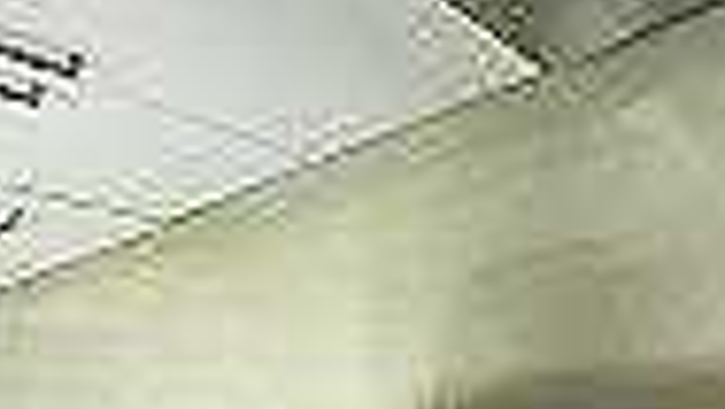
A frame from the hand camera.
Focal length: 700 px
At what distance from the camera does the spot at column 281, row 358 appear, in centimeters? Around 133.7 cm
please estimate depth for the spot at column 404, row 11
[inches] Around 32.6 in
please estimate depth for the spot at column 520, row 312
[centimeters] Around 98.3 cm
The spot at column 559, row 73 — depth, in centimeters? Around 102.9 cm
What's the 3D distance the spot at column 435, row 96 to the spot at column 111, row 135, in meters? Around 0.511 m
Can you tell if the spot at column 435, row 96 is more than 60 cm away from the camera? Yes
